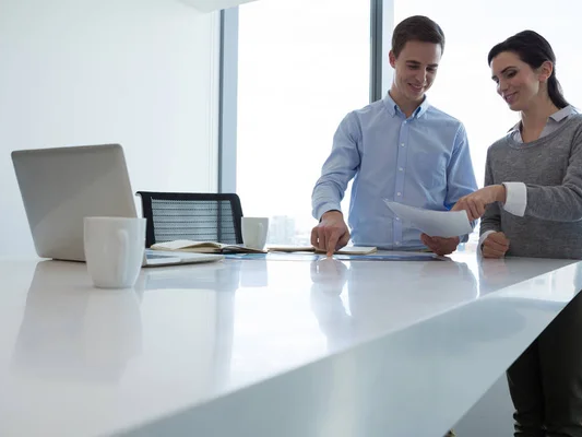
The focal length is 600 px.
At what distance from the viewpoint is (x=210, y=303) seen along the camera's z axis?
2.04 feet

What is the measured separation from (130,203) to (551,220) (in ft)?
4.11

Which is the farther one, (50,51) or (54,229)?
(50,51)

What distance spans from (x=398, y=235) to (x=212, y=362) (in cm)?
175

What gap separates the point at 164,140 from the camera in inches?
164

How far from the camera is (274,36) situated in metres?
4.50

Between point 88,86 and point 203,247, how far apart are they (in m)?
2.36

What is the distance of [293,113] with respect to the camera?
4360mm

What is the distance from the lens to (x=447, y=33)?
3.53 metres

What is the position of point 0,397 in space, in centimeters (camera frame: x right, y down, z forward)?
(-13, 8, 27)

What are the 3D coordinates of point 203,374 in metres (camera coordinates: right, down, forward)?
(-0.05, 0.08, 0.32)

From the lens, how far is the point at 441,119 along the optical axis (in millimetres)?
2122

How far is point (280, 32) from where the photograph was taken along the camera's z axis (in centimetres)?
444

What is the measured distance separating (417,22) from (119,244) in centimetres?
152

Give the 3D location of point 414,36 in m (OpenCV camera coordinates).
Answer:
(0.41, -0.60, 1.97)

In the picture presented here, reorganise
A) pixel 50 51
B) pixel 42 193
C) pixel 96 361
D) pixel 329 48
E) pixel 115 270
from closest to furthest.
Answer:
pixel 96 361 → pixel 115 270 → pixel 42 193 → pixel 50 51 → pixel 329 48

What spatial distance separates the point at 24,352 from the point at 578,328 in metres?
1.72

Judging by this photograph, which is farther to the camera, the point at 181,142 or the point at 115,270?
the point at 181,142

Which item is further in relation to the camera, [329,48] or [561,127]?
[329,48]

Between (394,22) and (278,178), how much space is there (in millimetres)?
1357

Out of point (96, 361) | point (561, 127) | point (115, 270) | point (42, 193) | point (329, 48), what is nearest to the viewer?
point (96, 361)

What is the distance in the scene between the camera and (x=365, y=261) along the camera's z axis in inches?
53.5

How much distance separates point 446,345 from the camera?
22.3 inches
